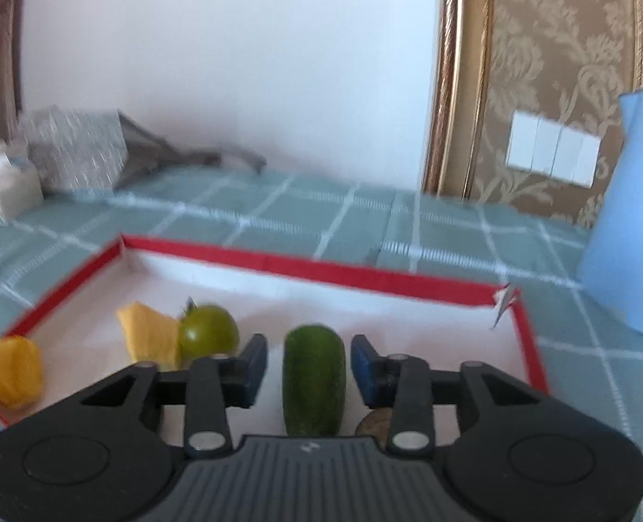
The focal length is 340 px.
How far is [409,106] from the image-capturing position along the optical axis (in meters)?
0.573

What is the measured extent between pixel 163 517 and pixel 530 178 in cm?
61.3

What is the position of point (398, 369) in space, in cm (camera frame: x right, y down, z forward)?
(2.2, 3.0, 9.3)

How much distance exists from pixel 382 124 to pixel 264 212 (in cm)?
33.4

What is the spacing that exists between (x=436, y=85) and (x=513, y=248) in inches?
10.62

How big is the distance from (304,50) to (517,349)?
60.2 centimetres

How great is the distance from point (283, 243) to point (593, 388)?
30.4 centimetres

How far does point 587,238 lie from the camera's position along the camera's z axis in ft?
1.297

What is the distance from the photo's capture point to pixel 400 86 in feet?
1.834

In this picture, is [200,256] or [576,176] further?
[576,176]

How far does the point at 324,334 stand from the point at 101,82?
899 mm

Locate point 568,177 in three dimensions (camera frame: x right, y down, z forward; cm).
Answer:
(41.6, -13.8, 46.6)

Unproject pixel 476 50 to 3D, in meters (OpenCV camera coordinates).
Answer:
(0.235, -0.313, 0.414)

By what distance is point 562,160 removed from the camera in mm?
456

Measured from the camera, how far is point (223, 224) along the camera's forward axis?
36.3 cm

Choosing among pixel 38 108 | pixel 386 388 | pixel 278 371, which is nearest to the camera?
pixel 386 388

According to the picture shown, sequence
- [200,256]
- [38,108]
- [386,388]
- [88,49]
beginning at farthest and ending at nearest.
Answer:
[38,108], [88,49], [200,256], [386,388]

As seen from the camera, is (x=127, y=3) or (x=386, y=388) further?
(x=127, y=3)

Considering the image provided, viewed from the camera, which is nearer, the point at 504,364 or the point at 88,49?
the point at 504,364

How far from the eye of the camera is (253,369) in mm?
98

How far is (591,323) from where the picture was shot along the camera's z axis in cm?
24.8

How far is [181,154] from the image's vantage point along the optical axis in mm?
560

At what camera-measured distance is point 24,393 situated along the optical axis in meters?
0.135
